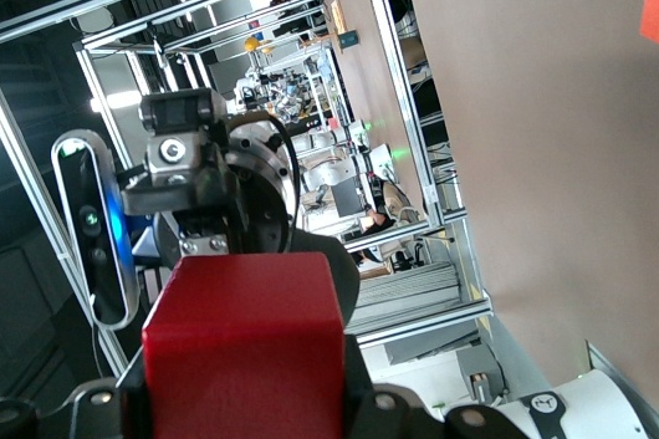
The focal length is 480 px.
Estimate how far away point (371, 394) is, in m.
0.12
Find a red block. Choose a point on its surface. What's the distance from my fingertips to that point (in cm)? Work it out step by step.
Where the fingertips would meet: pixel (257, 356), depth ≈ 16.4 cm
Red block: pixel (243, 333), depth ≈ 12.0 cm
Ahead = object depth - fingertip depth = 12.0 - 16.4 = -4.4 cm
Right of the fingertips ≈ -0.1 cm
Down from the fingertips ≈ -2.2 cm
Distance = √(ahead² + right² + down²) = √((-4.4)² + (-0.1)² + (-2.2)²) = 4.9 cm
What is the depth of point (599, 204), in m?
0.66
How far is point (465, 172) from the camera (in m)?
1.29
